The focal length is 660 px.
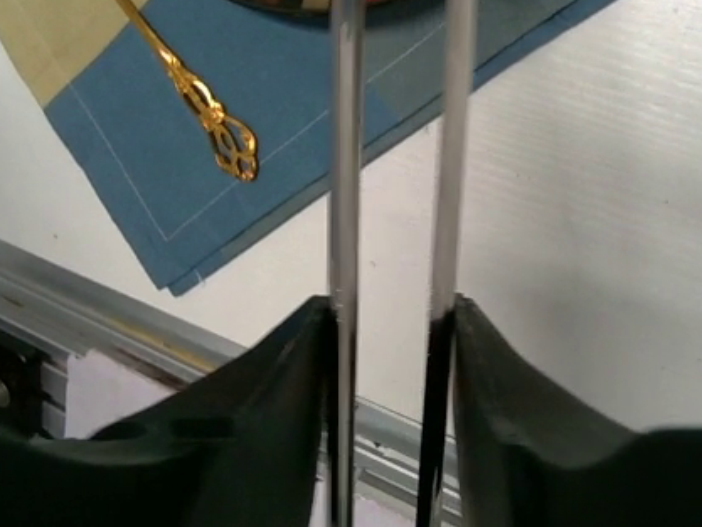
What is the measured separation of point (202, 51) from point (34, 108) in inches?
4.64

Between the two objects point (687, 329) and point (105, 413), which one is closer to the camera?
point (687, 329)

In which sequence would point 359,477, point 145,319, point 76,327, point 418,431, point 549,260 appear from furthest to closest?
point 76,327 → point 145,319 → point 359,477 → point 418,431 → point 549,260

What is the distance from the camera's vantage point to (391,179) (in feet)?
0.906

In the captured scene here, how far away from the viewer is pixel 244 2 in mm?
256

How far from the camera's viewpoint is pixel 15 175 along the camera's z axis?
38.5 cm

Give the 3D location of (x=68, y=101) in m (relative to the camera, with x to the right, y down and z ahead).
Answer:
(-0.142, -0.082, 0.345)

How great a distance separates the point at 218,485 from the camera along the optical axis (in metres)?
0.070

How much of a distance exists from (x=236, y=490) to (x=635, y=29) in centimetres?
20.5

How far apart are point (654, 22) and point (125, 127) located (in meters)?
0.245

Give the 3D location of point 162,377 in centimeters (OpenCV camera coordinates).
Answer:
(-10.4, 6.3, 38.2)

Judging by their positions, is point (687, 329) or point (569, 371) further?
point (569, 371)

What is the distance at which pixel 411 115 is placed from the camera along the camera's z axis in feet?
0.855

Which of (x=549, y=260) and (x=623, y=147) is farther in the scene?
(x=549, y=260)

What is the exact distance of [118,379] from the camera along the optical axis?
0.396m

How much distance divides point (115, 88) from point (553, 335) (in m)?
0.236

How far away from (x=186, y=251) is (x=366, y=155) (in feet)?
0.381

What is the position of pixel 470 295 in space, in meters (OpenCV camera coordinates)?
(0.051, 0.013, 0.276)

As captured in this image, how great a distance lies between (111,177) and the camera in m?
0.348

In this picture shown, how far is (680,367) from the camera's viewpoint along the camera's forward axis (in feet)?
0.796

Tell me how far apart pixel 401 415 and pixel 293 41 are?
17.5 cm

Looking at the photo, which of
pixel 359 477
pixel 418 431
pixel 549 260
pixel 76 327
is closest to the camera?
pixel 549 260

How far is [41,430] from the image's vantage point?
45.2cm
